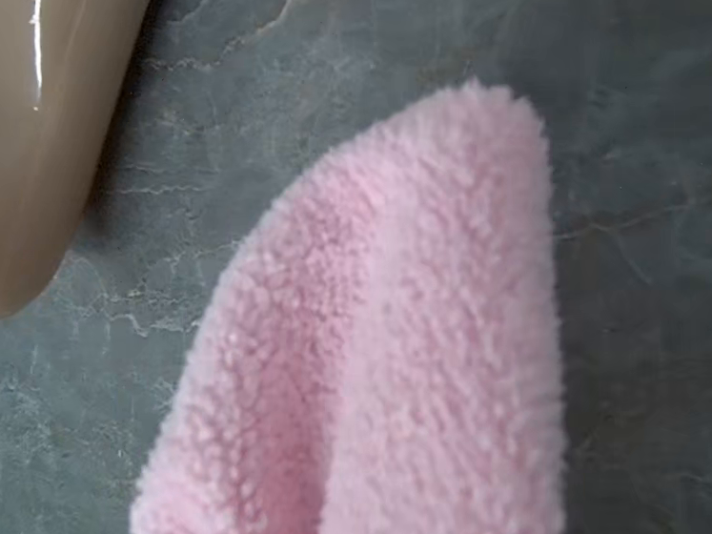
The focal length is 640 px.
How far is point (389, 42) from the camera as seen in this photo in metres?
0.165

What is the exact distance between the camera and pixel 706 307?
113 mm

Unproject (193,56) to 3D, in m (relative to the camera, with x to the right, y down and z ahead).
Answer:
(-0.049, -0.060, 0.215)

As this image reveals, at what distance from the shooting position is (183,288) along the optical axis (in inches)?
8.46

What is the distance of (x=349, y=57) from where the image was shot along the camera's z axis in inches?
6.83

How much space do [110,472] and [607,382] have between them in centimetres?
18.8

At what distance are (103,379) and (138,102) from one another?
0.093m

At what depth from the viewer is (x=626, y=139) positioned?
125 millimetres

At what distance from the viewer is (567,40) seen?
13.5 cm

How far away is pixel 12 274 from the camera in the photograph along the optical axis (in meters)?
0.212

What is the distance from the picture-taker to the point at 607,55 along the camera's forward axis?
12.9 cm

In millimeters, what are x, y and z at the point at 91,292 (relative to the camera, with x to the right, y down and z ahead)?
(-96, 10, 250)

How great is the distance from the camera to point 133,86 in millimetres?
236

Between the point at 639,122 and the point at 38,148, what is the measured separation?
0.557ft

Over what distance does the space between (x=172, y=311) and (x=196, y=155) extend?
0.156 ft

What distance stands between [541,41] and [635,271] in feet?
0.165

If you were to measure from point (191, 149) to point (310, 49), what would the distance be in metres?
0.055

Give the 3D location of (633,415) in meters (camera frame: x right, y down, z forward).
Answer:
(0.056, 0.028, 0.120)
